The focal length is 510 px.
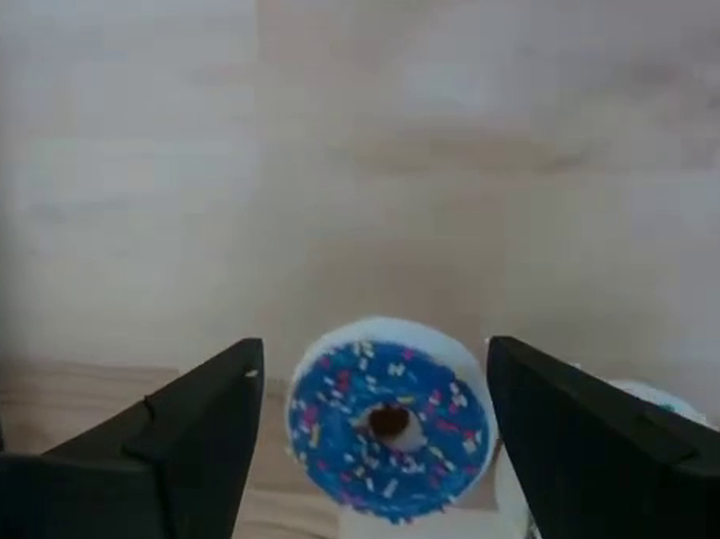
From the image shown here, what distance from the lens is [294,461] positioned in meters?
0.14

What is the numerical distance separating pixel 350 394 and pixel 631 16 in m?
0.10

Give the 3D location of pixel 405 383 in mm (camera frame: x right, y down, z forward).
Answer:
(10, 24, 109)

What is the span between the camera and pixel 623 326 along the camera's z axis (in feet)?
0.40

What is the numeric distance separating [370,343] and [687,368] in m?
0.07

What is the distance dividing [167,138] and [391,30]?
0.195 feet

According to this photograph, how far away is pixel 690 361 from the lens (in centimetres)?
12.0

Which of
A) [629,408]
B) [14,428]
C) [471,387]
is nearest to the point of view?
[629,408]

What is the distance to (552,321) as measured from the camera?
0.401 ft

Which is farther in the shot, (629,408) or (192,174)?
(192,174)

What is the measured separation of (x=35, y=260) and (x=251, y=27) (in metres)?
0.09

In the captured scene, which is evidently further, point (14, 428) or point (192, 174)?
point (14, 428)

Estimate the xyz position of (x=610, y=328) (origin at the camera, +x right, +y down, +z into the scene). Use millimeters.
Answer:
(58, 14, 121)

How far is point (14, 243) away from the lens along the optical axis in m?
0.14

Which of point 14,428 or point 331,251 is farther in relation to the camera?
point 14,428

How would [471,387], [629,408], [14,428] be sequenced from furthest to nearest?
[14,428] > [471,387] > [629,408]

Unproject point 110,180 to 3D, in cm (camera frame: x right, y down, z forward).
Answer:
(-6.5, -2.3, 12.8)

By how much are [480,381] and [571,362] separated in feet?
0.09

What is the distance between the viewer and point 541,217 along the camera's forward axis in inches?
4.63

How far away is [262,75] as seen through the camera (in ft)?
0.39

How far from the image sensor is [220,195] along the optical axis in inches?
4.93

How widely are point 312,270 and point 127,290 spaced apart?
0.170 feet

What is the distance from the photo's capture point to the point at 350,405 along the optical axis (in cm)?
11.2
